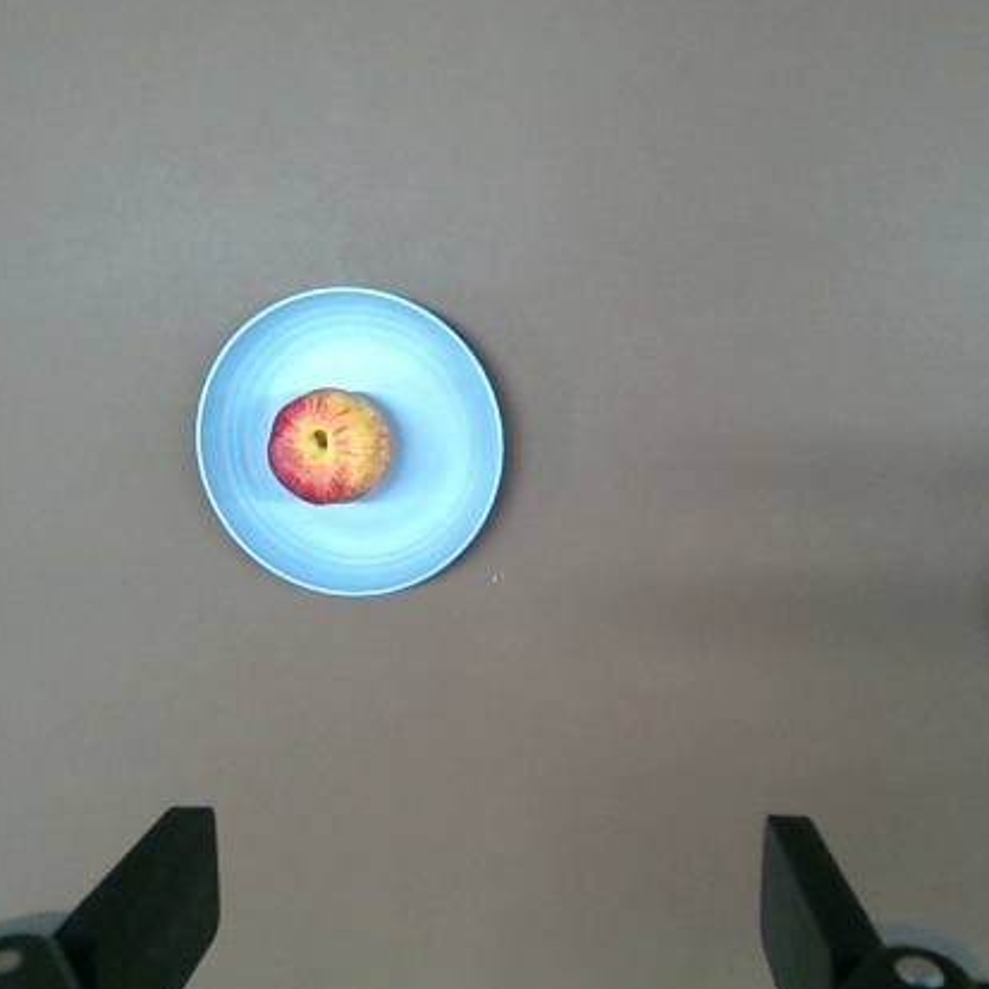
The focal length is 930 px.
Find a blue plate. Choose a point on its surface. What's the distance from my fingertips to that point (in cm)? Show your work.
Where the fingertips would meet: at (491, 869), depth ≈ 16.4 cm
Blue plate: at (354, 340), depth ≈ 60.2 cm
Ahead = object depth - fingertip depth = 60.2 - 16.4 = 43.8 cm
Right of the fingertips ≈ -11.6 cm
Down from the fingertips ≈ -17.8 cm
Total distance = √(ahead² + right² + down²) = √(43.8² + (-11.6)² + (-17.8)²) = 48.7 cm
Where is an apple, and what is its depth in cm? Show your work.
Location: (333, 443)
Edges: (268, 446), (390, 446)
Span in the image = 390 - 268 = 122 px
True span ≈ 7.2 cm
Distance = focal length · true span / span in the image = 930 · 7.2 / 122 = 54.9 cm
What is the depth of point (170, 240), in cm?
59.8
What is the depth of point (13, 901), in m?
0.69
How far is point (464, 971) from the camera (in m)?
0.69
